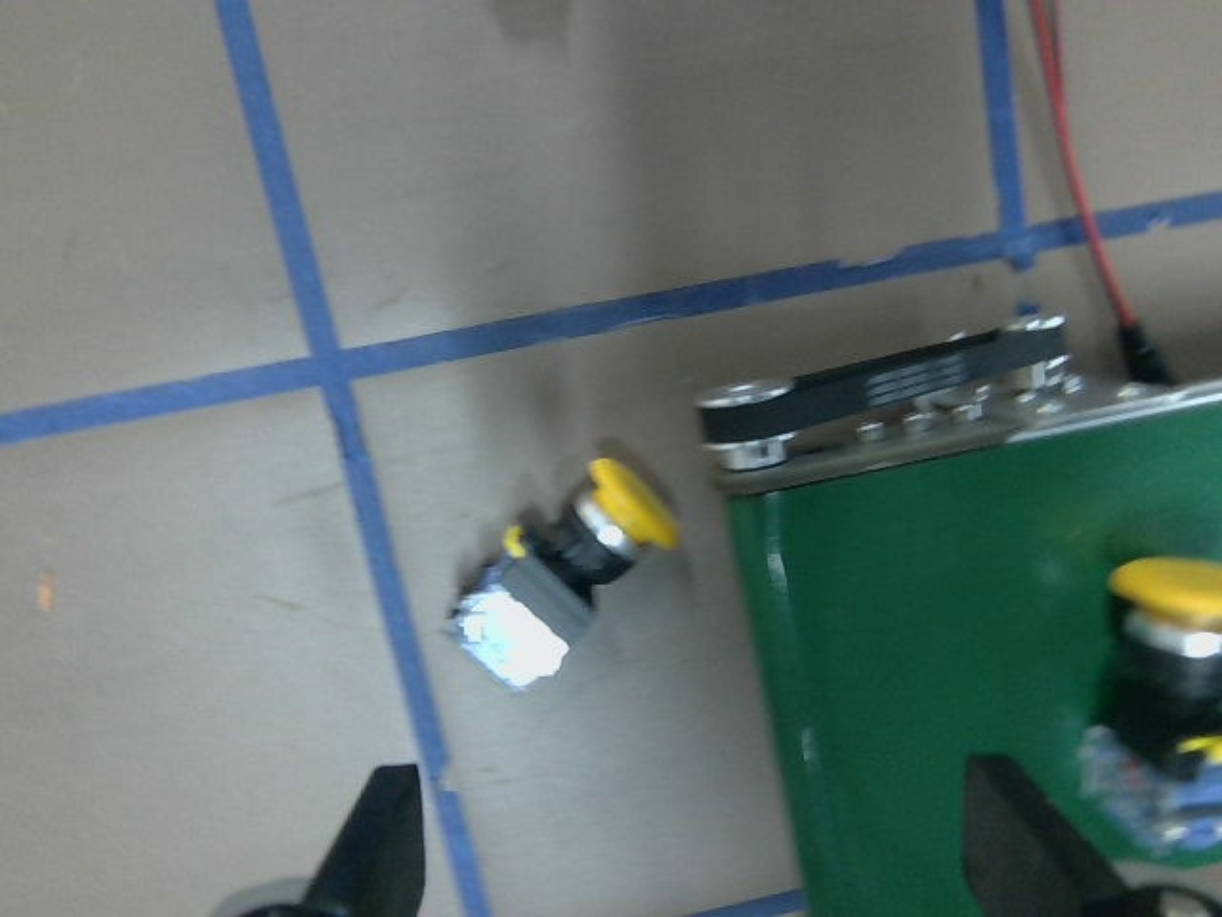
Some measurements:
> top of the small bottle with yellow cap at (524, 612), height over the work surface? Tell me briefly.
Its top is 1.3 in up.
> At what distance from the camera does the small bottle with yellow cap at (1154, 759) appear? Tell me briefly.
I'd estimate 9.8 in.
